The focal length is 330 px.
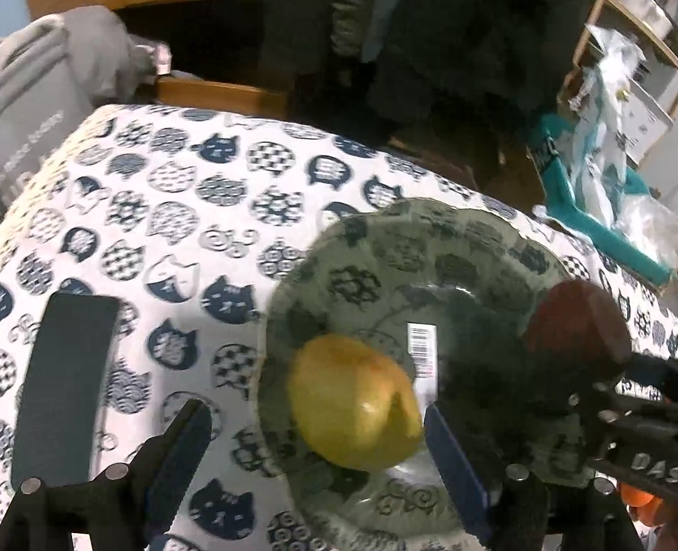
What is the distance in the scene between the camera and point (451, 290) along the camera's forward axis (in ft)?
0.84

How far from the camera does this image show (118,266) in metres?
0.22

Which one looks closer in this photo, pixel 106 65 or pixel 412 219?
pixel 412 219

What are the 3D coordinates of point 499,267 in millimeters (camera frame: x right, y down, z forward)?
(134, -10, 255)

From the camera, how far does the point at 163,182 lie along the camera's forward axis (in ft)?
0.83

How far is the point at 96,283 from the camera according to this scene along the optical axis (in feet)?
0.69

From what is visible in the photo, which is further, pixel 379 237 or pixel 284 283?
pixel 379 237

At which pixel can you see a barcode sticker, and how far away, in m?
[422, 350], 0.229 m

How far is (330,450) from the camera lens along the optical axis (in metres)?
0.14

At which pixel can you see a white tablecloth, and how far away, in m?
(145,231), 0.236 m

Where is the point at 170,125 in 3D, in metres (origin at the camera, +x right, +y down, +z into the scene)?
(-0.164, -0.157, 0.281)

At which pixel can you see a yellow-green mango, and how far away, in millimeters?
[357, 404], 142 millimeters

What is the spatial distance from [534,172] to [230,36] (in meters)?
0.68

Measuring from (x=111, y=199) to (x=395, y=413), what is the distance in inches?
11.03

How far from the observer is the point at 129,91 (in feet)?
1.55

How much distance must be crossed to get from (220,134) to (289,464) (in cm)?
28.1

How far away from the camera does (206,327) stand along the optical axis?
0.705ft

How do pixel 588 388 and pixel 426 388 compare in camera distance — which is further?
pixel 426 388

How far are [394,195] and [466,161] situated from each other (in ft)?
1.59

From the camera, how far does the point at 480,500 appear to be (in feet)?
0.20

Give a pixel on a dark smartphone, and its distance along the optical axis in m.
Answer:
[63, 388], 0.158 m
